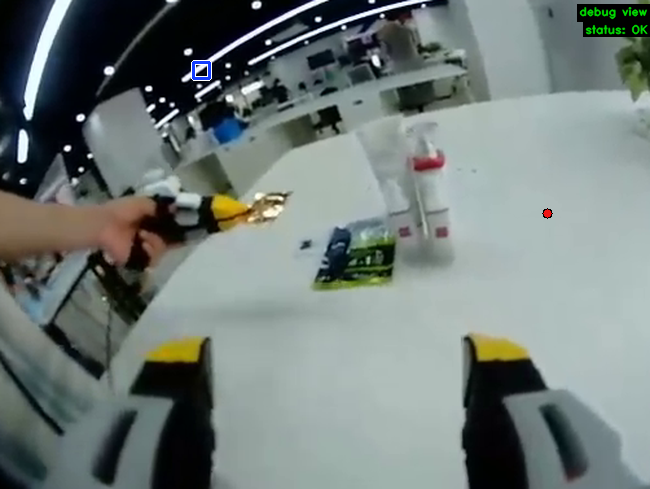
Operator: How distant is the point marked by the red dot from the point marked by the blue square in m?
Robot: About 6.18 meters
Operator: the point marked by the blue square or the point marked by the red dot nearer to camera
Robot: The point marked by the red dot
